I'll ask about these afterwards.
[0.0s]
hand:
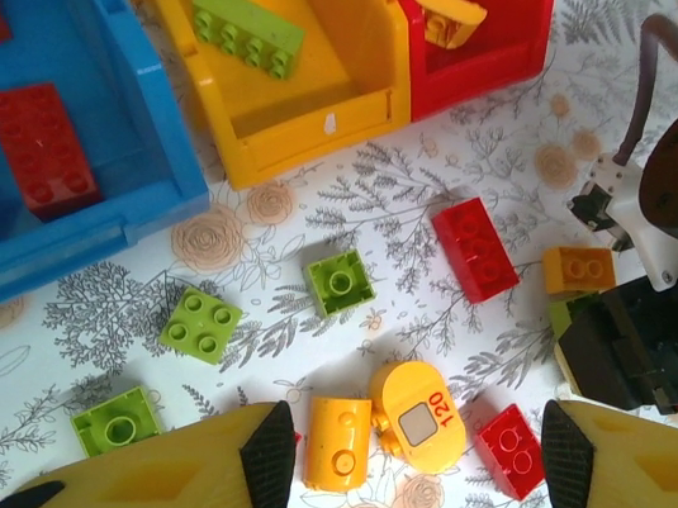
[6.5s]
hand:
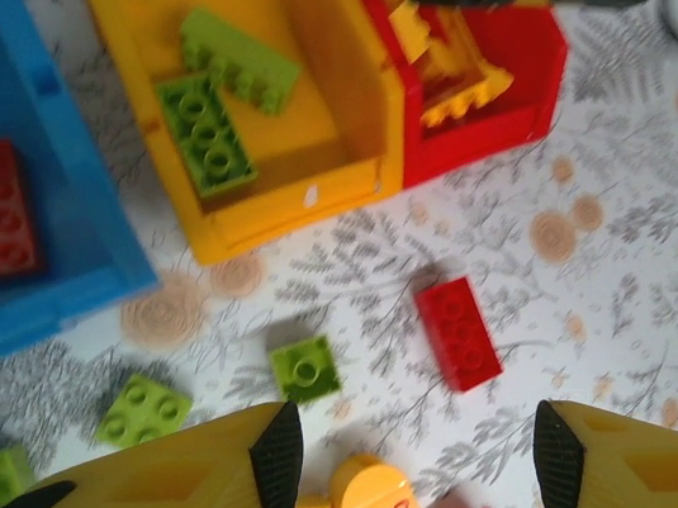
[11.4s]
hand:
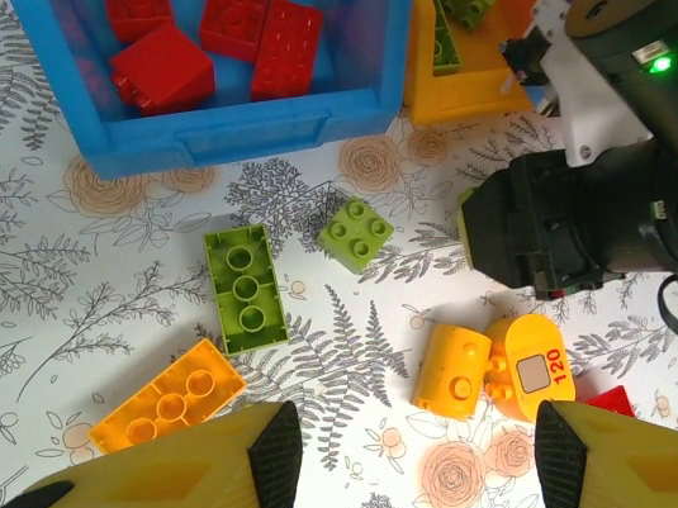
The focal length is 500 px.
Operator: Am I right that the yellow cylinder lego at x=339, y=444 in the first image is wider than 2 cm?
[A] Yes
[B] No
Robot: A
